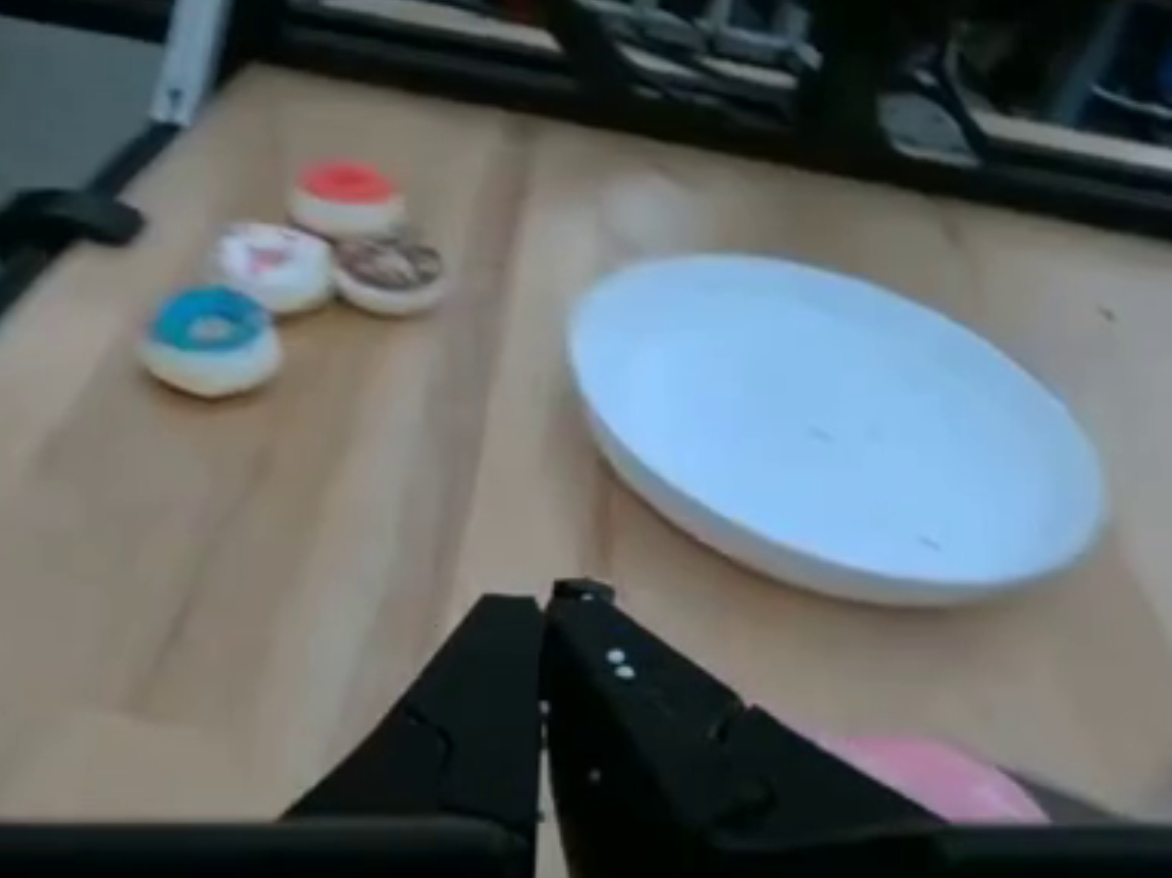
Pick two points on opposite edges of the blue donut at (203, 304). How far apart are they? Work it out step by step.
True size ≈ 3.8 cm
Edges: (157, 318), (267, 318)
Size in pixels = 267 − 157 = 110 px
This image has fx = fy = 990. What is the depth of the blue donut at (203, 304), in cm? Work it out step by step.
Distance from the camera = focal length × true size ÷ size in pixels = 990 × 3.8 ÷ 110 = 34.2 cm
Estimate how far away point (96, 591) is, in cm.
27.0
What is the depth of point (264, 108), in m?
0.538
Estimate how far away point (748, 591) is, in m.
0.306
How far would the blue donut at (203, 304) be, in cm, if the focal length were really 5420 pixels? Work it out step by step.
Distance from the camera = focal length × true size ÷ size in pixels = 5420 × 3.8 ÷ 110 = 187.2 cm
